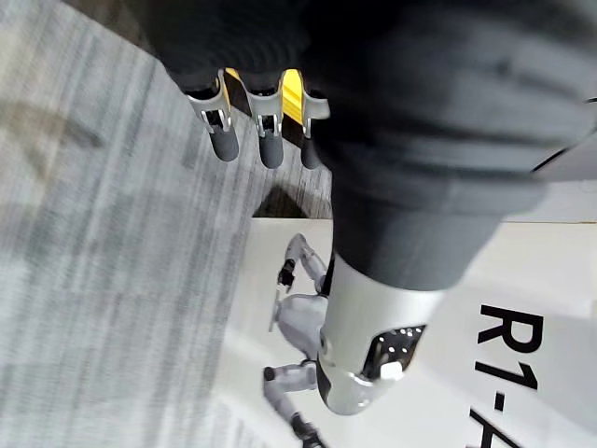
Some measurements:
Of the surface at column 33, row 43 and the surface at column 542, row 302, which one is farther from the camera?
The surface at column 33, row 43
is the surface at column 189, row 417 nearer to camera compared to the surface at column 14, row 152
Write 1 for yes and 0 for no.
0
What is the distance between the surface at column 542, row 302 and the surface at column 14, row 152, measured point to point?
74.9 cm
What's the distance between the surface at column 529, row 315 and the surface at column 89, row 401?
70.9 cm
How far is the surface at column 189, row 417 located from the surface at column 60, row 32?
79.6 cm
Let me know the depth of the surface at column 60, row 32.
45.5 cm
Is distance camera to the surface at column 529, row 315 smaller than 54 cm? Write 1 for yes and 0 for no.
1
